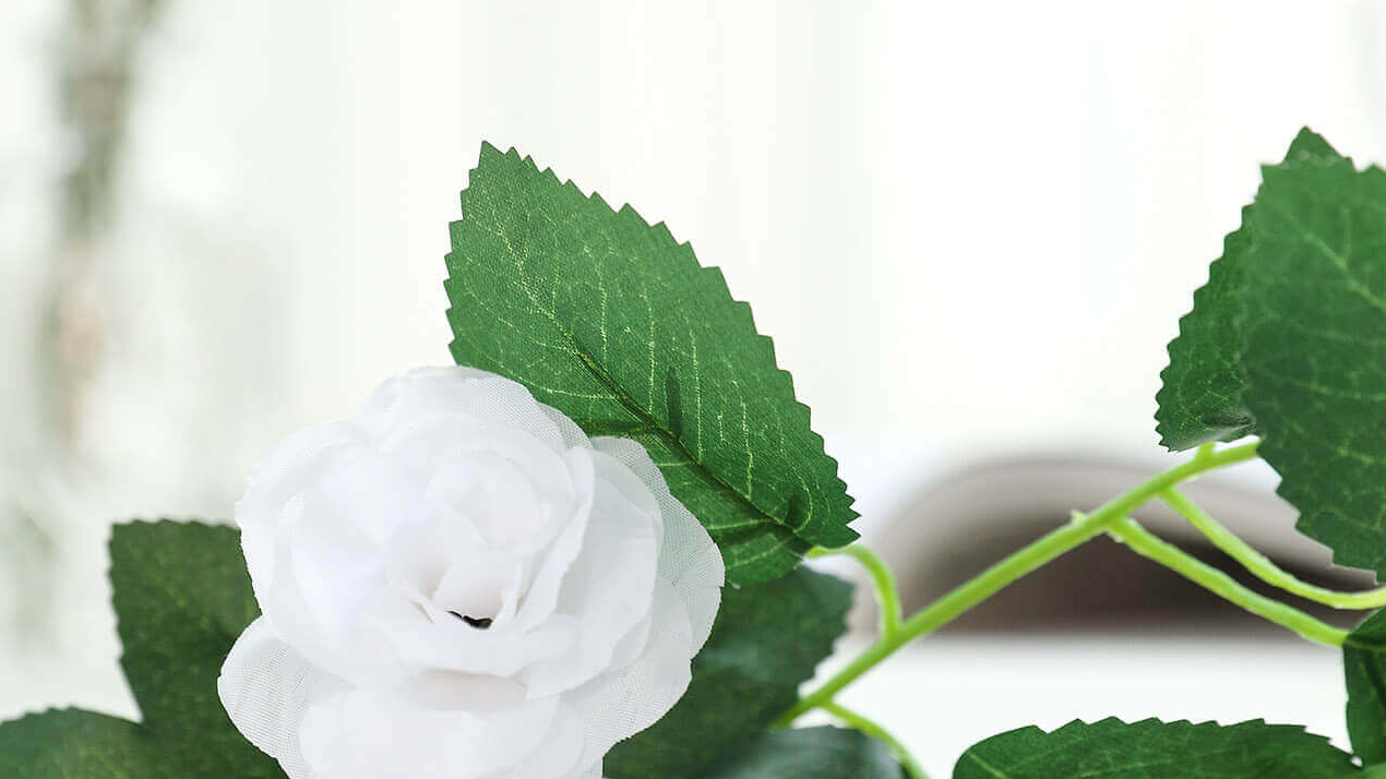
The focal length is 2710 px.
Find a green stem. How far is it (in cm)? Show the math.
Location: (1017, 567)
Edges: (780, 718), (1252, 445)
Span in pixels = sqrt((1252 - 780)^2 + (718 - 445)^2) = 545 px
Physical span: about 5.7 cm
Depth = focal length * physical span / span in pixels = 2710 * 5.7 / 545 = 28.3 cm
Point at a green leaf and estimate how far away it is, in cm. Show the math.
Location: (641, 358)
Edges: (466, 191), (843, 543)
Span in pixels = sqrt((843 - 466)^2 + (543 - 191)^2) = 516 px
Physical span: about 4.9 cm
Depth = focal length * physical span / span in pixels = 2710 * 4.9 / 516 = 25.7 cm
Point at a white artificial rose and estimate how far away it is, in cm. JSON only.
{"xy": [461, 614], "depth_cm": 25.5}
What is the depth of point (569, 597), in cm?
25.1
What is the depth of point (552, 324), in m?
0.256
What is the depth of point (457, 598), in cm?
25.1
